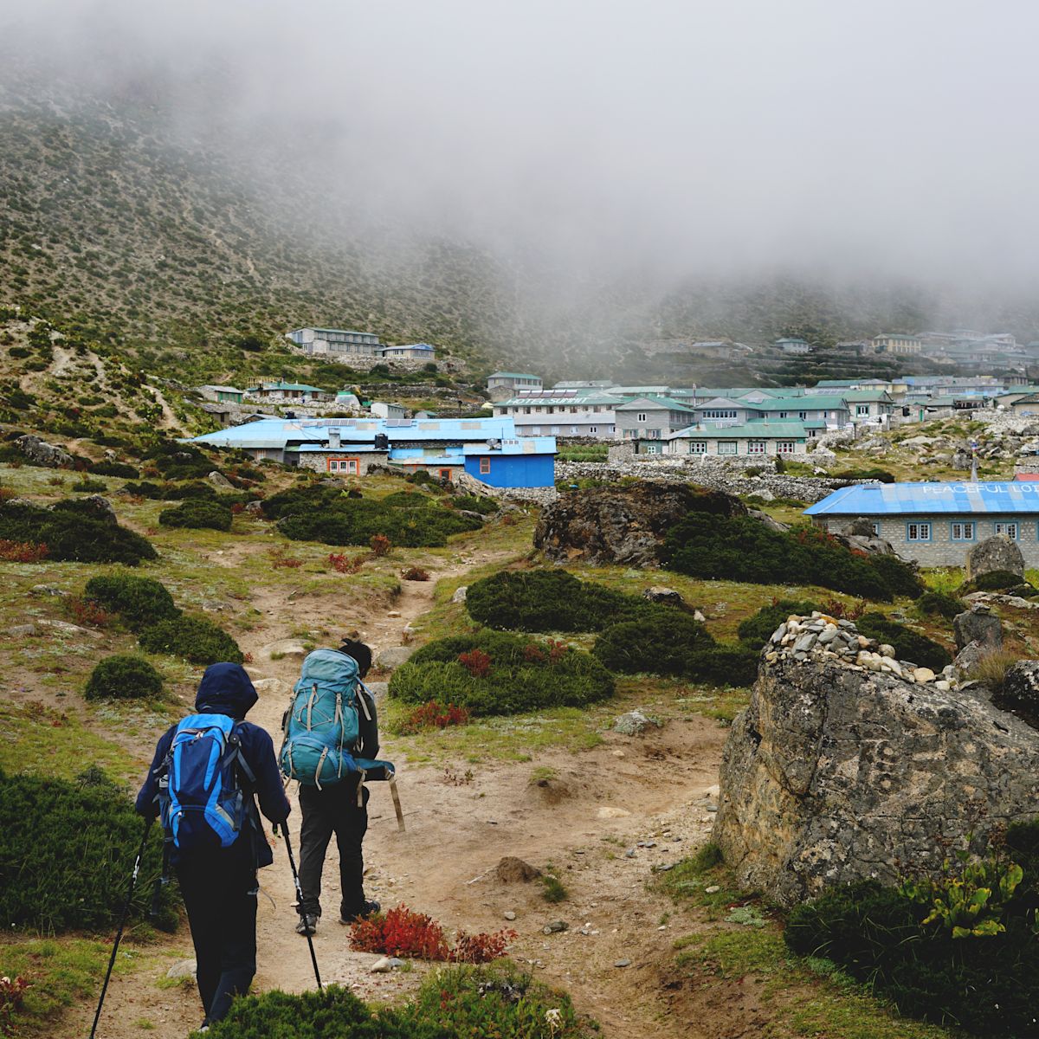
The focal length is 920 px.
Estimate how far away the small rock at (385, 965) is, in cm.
720.3
